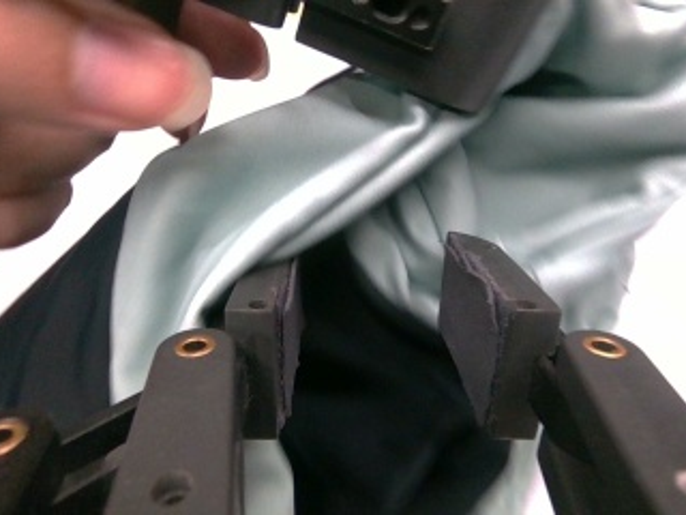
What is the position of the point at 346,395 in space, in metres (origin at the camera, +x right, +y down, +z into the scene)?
(0.001, 0.042, 0.143)

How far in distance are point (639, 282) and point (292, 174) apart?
173 mm

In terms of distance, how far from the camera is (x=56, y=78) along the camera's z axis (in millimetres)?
64

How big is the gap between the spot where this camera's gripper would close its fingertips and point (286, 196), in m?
0.031

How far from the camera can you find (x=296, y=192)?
0.311ft

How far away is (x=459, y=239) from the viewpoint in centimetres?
10.0

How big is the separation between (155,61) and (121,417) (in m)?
0.052

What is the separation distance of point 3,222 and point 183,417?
2.95 inches

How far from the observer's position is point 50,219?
0.111m

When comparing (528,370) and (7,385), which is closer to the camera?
(528,370)

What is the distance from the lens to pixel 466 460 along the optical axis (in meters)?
0.137

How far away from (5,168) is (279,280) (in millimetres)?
61

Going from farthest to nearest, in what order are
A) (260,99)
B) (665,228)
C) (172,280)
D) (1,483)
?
(260,99)
(665,228)
(172,280)
(1,483)

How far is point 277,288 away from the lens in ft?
0.264

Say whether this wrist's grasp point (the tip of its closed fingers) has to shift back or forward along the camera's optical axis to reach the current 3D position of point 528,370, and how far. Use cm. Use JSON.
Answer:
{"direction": "back", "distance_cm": 3.9}

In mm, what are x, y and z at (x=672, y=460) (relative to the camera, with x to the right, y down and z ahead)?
(34, 21, 49)

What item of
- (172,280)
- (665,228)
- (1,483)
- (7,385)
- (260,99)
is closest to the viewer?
(1,483)

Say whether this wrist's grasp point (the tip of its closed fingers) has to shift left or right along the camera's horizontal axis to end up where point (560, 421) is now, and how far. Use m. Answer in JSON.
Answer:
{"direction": "right", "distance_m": 0.024}

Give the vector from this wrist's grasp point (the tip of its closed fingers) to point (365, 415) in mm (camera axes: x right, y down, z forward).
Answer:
(0, 41, 28)

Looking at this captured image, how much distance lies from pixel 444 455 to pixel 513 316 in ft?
0.271

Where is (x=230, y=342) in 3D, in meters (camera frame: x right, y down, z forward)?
(-0.017, 0.013, 0.069)

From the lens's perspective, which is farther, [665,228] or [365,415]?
[665,228]

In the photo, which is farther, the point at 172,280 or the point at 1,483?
the point at 172,280

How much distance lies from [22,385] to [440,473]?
0.154 meters

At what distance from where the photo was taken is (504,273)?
0.274 feet

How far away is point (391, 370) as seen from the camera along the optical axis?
0.143m

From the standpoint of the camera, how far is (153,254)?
107 mm
